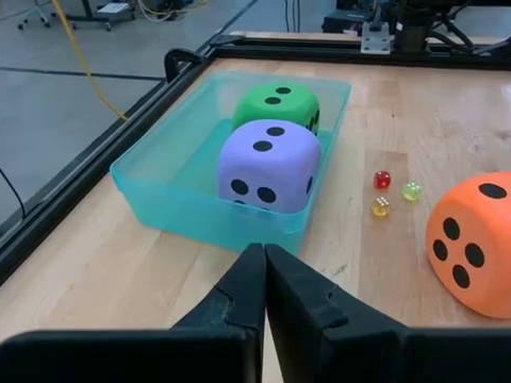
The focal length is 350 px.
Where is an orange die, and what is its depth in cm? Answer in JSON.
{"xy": [504, 244], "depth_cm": 21.4}
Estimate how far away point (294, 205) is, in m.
0.299
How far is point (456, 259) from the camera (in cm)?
25.3
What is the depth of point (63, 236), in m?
0.345
